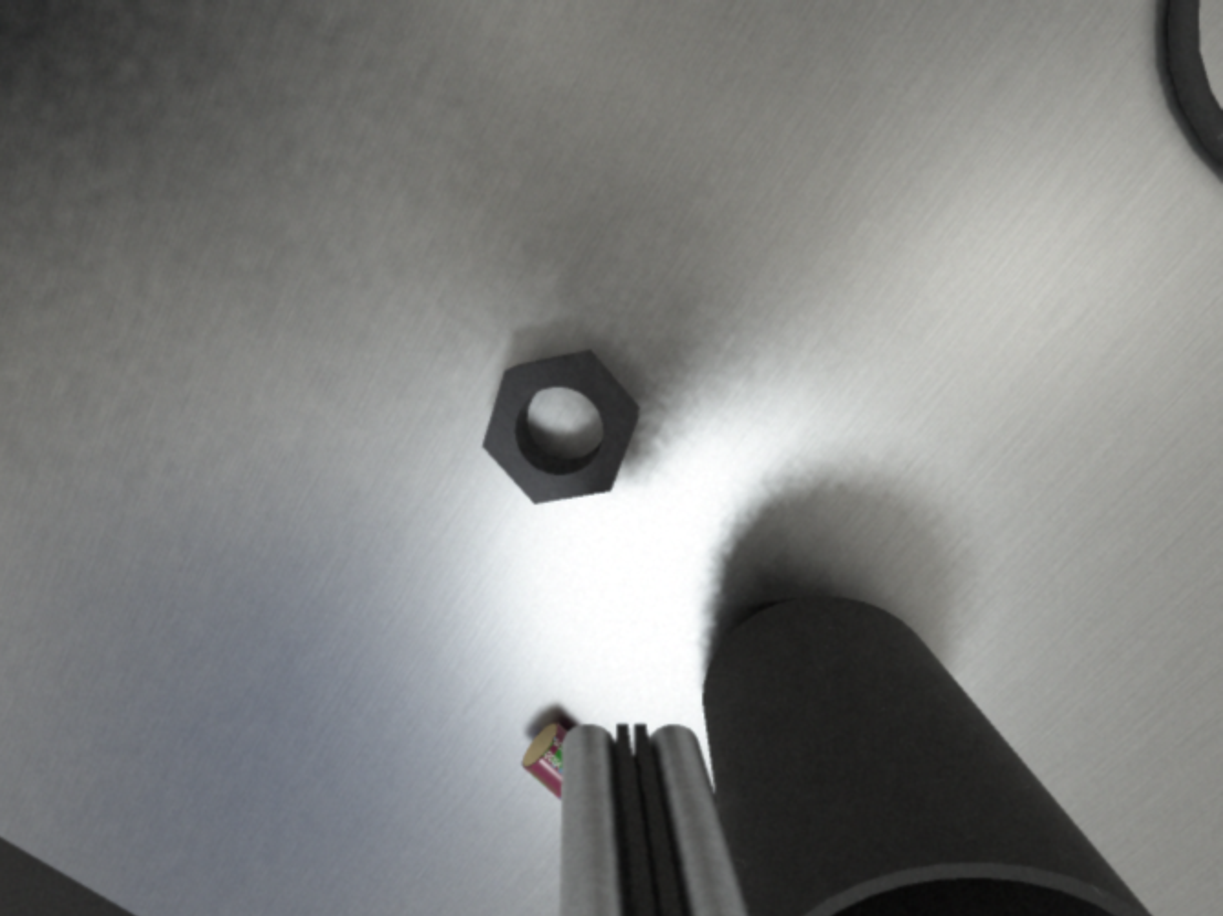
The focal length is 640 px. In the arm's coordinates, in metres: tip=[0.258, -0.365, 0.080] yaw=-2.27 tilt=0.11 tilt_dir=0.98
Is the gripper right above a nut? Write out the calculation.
Nut: pixel (536, 461)
Where the gripper would land: (636, 572)
Error right in the picture ≈ -0.029 m
Error up in the picture ≈ 0.039 m
Picture right, in the arm's axes = (cos(yaw), sin(yaw)) = (cos(-2.27), sin(-2.27)) = (-0.644, -0.765)
Picture up, in the arm's axes = (-sin(yaw), cos(yaw)) = (0.765, -0.644)
Move = error right × picture right + error up × picture up = -0.029 × (-0.644, -0.765) + 0.039 × (0.765, -0.644) = (0.049, -0.003) m
New position = tip + move = (0.258, -0.365) + (0.049, -0.003) = (0.307, -0.368) m
Length of the move = √(0.049² + (-0.003)²) = 0.049 m
Lined up (within 0.02 m)? 0.049 ≥ 0.02, so no
